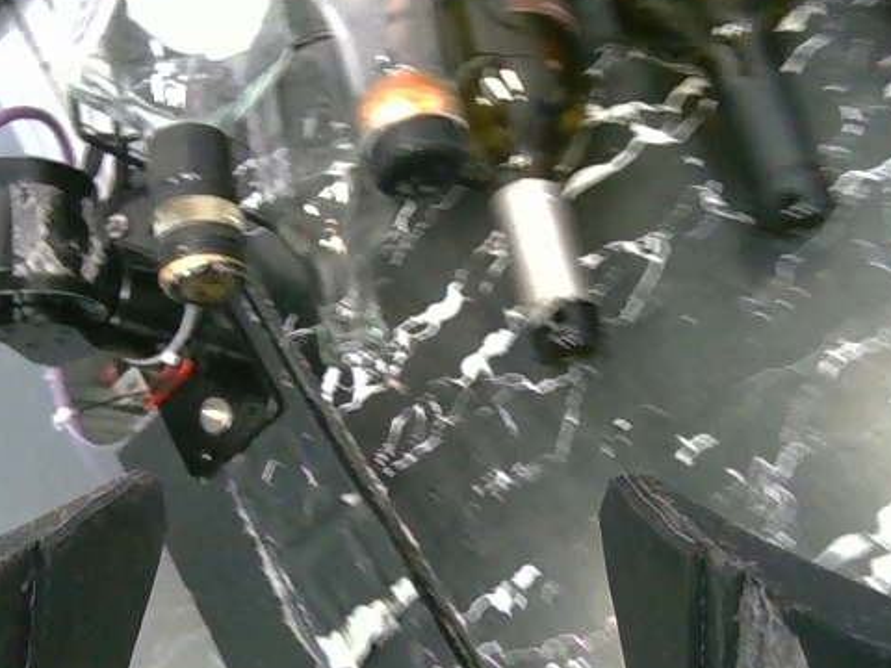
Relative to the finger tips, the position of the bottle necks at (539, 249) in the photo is higher.
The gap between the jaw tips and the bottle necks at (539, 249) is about 17.9 centimeters.
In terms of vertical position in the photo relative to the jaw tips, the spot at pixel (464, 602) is further down.
